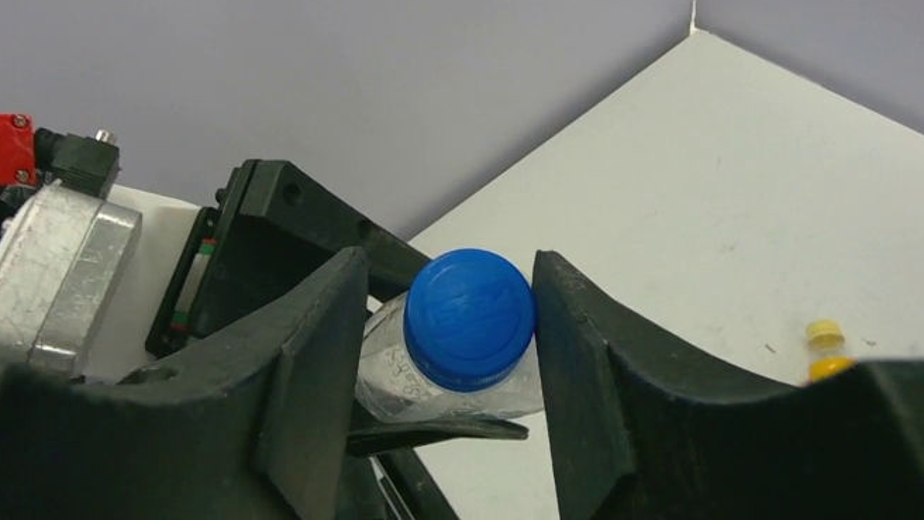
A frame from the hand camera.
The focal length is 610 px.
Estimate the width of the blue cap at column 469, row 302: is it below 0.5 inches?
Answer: no
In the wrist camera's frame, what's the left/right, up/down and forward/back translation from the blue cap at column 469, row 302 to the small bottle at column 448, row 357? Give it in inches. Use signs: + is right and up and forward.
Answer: [-0.2, -0.4, -0.1]
